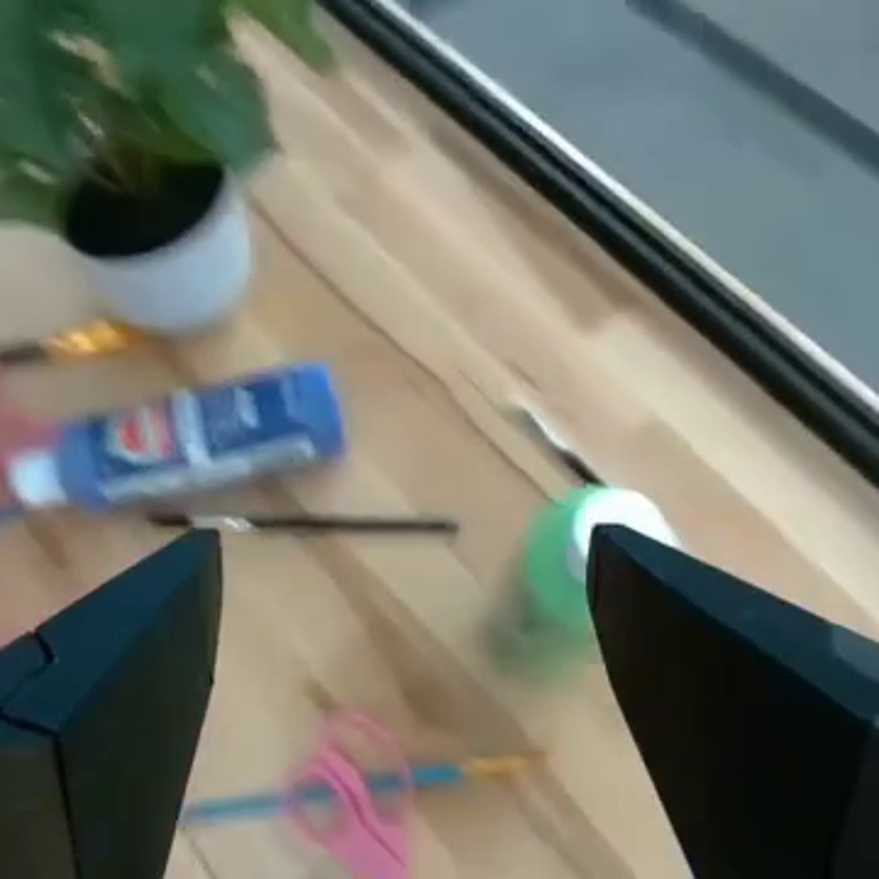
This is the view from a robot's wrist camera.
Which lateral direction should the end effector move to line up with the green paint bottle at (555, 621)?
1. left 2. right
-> 2
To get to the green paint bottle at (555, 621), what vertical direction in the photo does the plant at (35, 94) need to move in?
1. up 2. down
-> 2
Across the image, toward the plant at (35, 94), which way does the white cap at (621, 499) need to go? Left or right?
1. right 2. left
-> 2
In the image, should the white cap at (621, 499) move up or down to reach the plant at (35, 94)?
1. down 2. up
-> 2
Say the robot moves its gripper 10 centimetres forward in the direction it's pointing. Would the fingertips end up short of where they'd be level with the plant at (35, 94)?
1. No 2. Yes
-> 2
